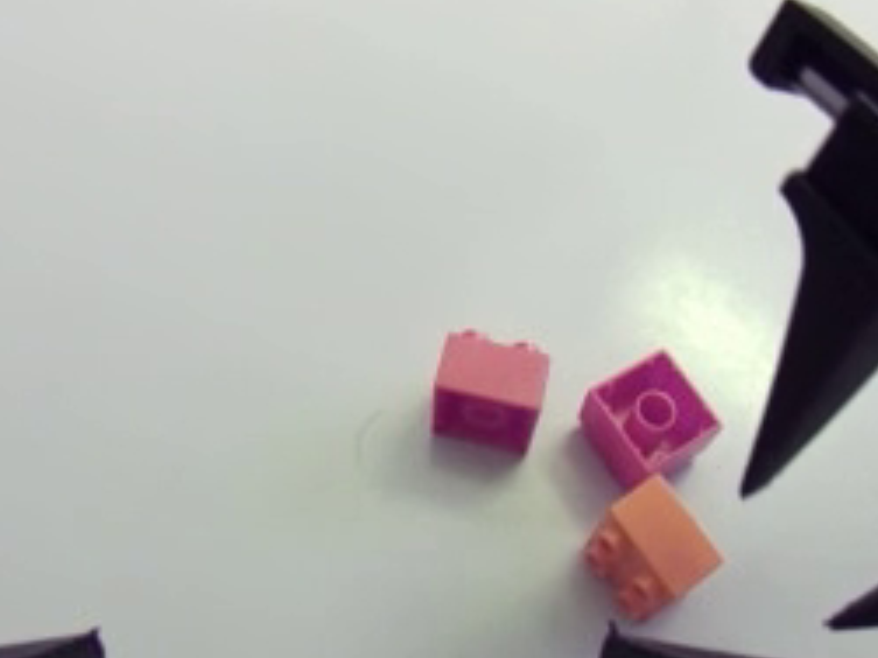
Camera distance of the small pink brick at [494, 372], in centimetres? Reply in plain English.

The z-distance from the camera to the small pink brick at [494, 372] is 22.5 centimetres.

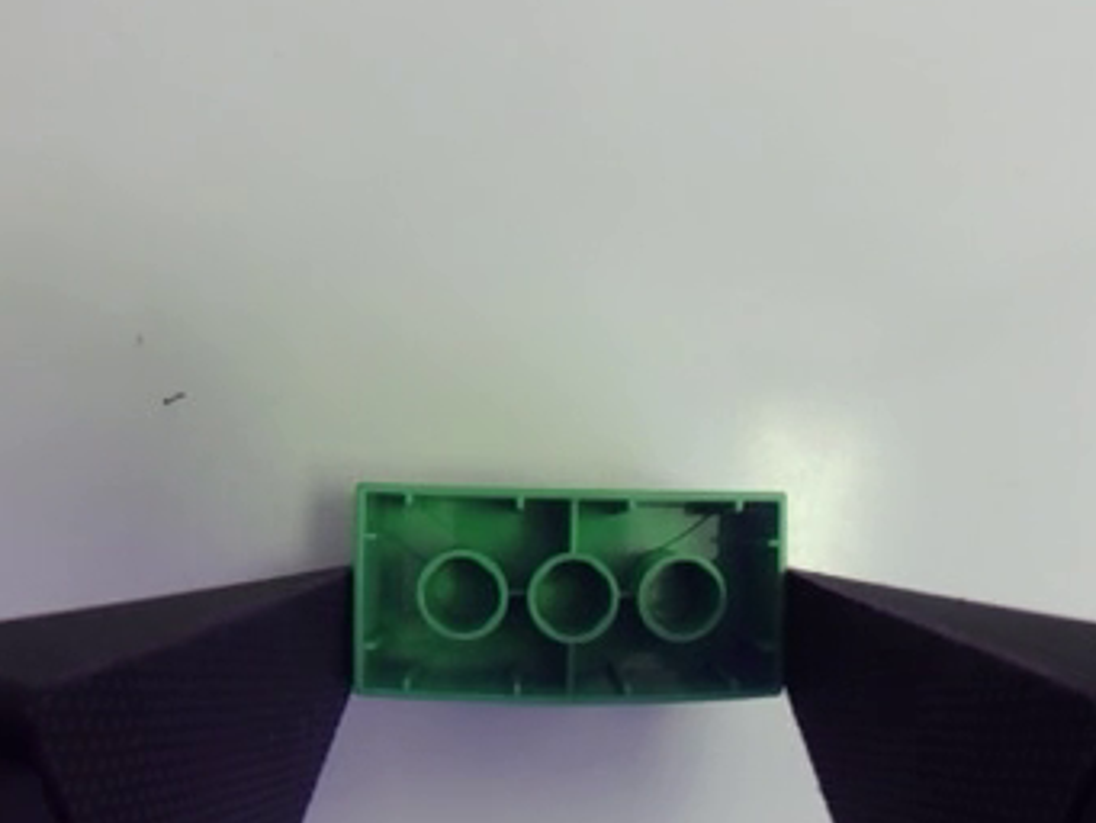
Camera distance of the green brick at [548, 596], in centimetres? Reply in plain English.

The z-distance from the camera to the green brick at [548, 596] is 10.4 centimetres.

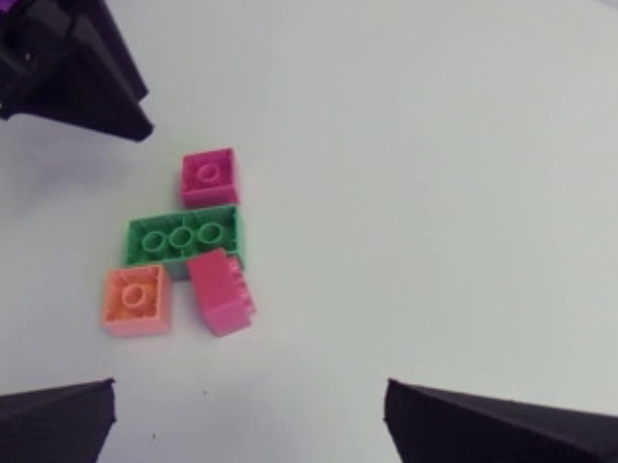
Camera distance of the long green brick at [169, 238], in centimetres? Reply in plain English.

The z-distance from the camera to the long green brick at [169, 238] is 25.5 centimetres.

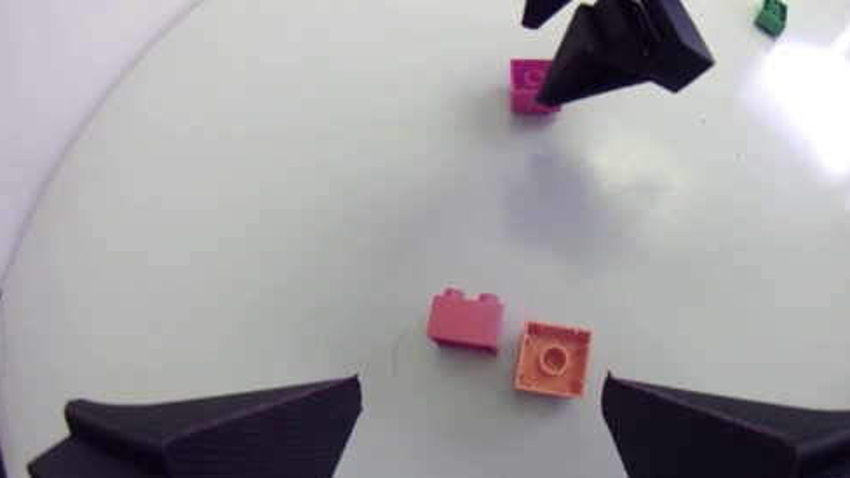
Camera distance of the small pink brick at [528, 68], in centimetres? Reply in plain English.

The z-distance from the camera to the small pink brick at [528, 68] is 22.6 centimetres.

